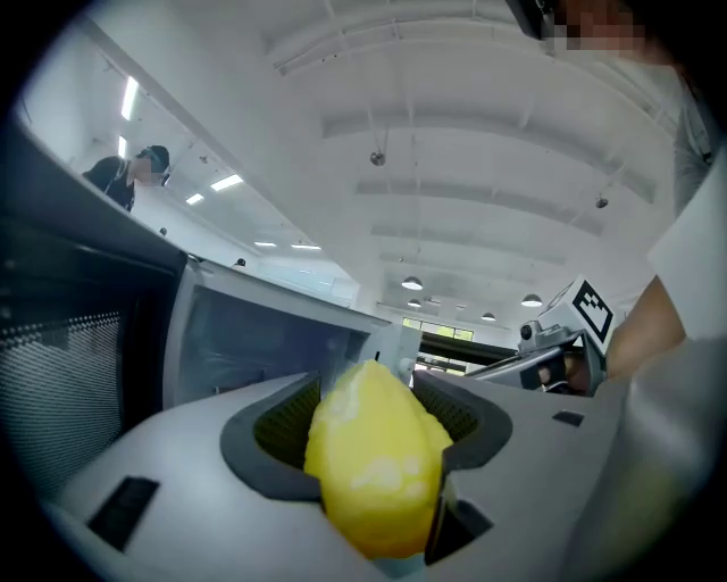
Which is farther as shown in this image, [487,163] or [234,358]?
[487,163]

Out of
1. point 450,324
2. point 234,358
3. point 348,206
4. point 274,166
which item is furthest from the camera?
point 450,324

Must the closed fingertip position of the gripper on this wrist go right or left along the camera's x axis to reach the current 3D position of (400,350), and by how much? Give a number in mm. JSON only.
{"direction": "right", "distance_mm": 60}

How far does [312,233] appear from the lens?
2715mm

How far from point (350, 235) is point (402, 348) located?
3873mm

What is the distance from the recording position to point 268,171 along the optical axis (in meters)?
1.59

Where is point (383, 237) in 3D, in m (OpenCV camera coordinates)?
(0.505, -1.517, 4.764)

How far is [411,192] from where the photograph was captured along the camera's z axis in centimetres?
308.0

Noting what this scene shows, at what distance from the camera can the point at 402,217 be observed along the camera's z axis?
3.94 metres

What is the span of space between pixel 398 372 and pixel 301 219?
259.3cm

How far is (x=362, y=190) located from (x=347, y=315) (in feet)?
12.35

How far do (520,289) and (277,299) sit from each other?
7.08 metres

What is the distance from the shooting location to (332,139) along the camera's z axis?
7.157 ft

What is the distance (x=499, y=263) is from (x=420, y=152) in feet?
12.48

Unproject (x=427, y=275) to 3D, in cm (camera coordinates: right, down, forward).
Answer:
(215.7, -50.1, 576.8)

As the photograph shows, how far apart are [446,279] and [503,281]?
1.90 meters

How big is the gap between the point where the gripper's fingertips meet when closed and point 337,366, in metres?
0.28

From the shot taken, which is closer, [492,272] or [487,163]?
[487,163]

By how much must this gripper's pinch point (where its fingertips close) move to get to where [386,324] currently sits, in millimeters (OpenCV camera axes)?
(34, 15, 225)

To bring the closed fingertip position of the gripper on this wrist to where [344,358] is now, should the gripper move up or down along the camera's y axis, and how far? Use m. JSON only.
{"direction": "down", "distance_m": 0.090}

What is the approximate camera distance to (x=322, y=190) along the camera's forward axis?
8.462 feet

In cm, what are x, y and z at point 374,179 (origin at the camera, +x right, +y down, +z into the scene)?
(17.1, -220.7, 306.3)

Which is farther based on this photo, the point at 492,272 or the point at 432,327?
the point at 432,327

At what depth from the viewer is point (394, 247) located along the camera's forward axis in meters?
5.07

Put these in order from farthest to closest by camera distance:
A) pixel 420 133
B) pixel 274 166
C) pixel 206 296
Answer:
pixel 420 133
pixel 274 166
pixel 206 296

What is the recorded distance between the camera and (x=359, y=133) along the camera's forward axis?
209.2 cm

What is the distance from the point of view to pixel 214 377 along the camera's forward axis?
0.25 meters
